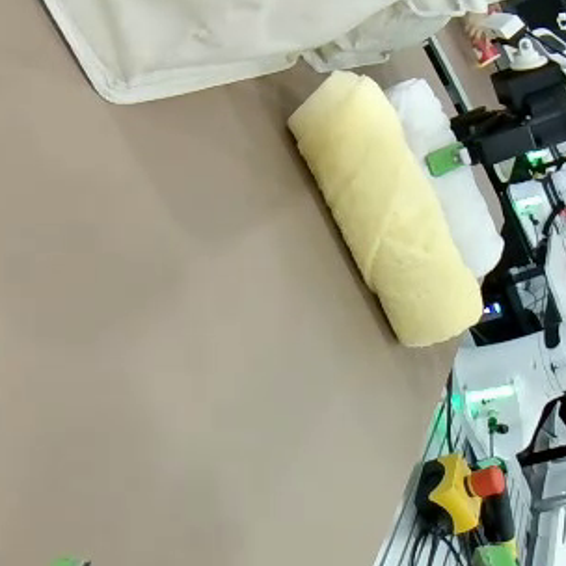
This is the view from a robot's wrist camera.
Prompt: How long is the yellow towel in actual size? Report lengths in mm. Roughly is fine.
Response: Somewhere around 217 mm.

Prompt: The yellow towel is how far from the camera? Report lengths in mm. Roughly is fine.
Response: About 489 mm.

